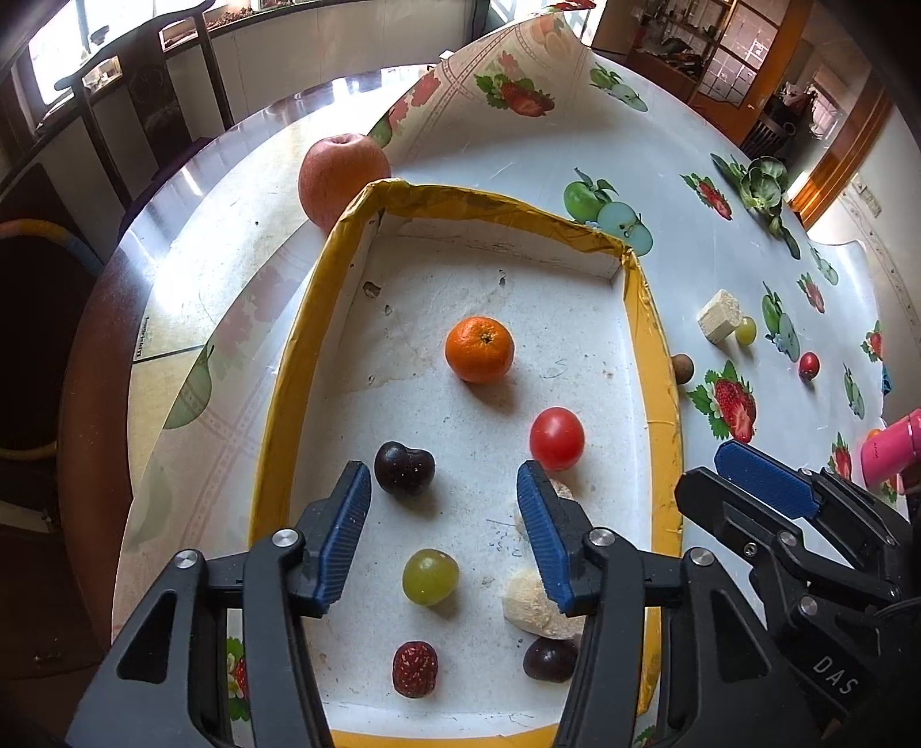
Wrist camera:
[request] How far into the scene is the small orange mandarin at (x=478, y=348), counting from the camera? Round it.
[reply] 17 cm
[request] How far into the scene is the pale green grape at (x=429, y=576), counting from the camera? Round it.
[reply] 13 cm
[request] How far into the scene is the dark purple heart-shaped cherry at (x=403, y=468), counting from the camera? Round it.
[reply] 15 cm
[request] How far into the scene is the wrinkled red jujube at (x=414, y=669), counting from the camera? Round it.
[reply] 11 cm
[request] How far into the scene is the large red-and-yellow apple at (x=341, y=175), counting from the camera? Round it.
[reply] 19 cm
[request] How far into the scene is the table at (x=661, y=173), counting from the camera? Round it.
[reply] 28 cm
